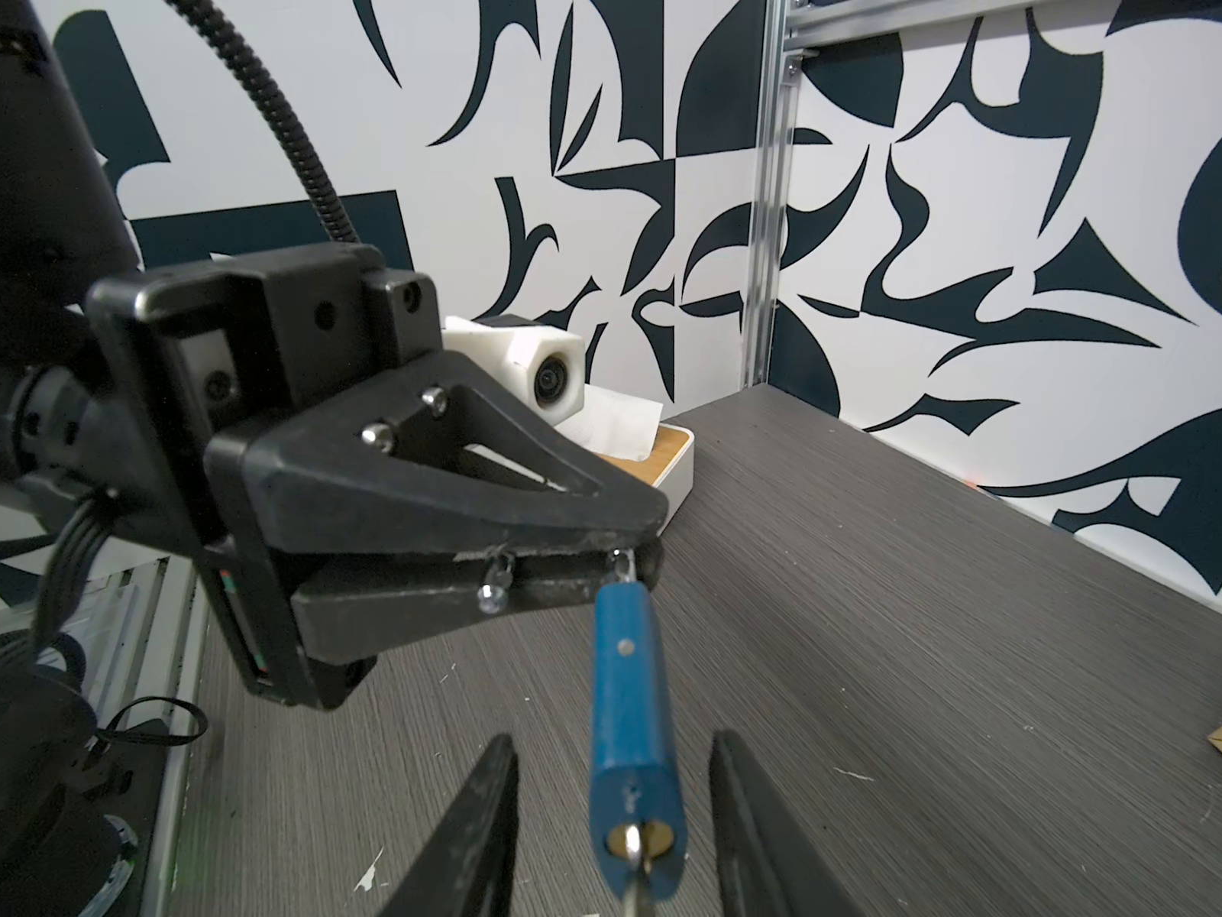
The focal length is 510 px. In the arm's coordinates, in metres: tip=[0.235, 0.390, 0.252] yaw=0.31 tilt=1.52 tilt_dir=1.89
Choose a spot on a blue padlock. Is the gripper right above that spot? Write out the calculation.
Blue padlock: at (632, 753)
Spot straight below the gripper: (611, 757)
Gap right in the picture ≈ 0.005 m
Gap up in the picture ≈ -0.015 m
Picture right, in the arm's axes = (cos(yaw), sin(yaw)) = (cos(0.31), sin(0.31)) = (0.952, 0.305)
Picture up, in the arm's axes = (-sin(yaw), cos(yaw)) = (-0.305, 0.952)
Move = gap right · picture right + gap up · picture up = 0.005 · (0.952, 0.305) + (-0.015) · (-0.305, 0.952) = (0.009, -0.013) m
Goal = tip + move = (0.235, 0.390) + (0.009, -0.013) = (0.244, 0.377) m
Distance to move = √(0.009² + (-0.013)²) = 0.016 m
Lined up (within 0.02 m)? 0.016 < 0.02, so yes
